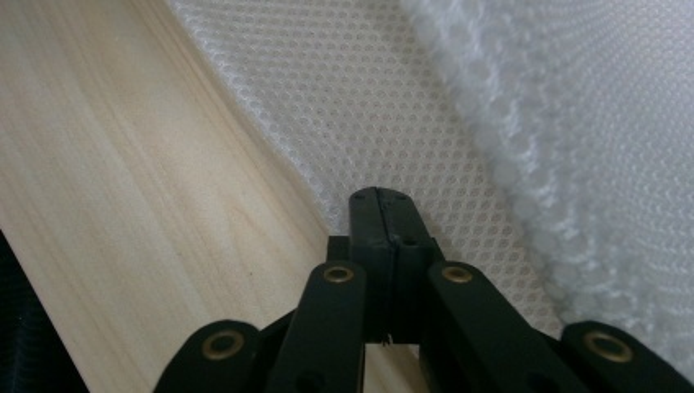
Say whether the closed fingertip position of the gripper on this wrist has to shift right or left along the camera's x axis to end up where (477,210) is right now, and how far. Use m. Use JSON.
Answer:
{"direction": "right", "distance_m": 0.028}

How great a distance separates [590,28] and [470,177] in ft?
0.234

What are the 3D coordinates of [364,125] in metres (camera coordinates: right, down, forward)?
(0.005, -0.020, 0.103)

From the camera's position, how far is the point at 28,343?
119mm

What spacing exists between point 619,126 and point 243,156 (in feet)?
0.395

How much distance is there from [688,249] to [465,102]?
0.077m

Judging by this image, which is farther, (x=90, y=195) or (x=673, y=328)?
(x=90, y=195)

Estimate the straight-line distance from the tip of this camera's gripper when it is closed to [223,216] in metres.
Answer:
0.048

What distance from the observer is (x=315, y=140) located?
0.103 metres

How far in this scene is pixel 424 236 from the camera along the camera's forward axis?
7.2cm

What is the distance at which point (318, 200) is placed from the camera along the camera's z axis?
0.102 meters

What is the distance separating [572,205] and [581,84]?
1.41 inches

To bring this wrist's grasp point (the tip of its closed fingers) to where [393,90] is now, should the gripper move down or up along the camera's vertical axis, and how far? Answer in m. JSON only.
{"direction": "up", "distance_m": 0.038}

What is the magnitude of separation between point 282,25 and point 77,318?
4.53 inches

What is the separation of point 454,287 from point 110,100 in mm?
125

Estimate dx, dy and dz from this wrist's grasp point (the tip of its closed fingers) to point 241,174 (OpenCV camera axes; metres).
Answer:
(-0.043, -0.014, 0.004)

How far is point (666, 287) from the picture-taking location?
3.87 inches

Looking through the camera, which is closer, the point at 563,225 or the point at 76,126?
the point at 563,225

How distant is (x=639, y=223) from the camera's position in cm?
10.1

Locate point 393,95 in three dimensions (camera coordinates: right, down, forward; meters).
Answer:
(0.014, -0.030, 0.107)

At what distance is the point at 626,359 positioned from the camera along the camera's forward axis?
49mm

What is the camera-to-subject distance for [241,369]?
0.047 metres

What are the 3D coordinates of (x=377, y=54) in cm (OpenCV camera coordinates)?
(1.0, -4.4, 11.2)

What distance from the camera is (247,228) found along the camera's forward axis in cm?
11.4

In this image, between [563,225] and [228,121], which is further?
[228,121]
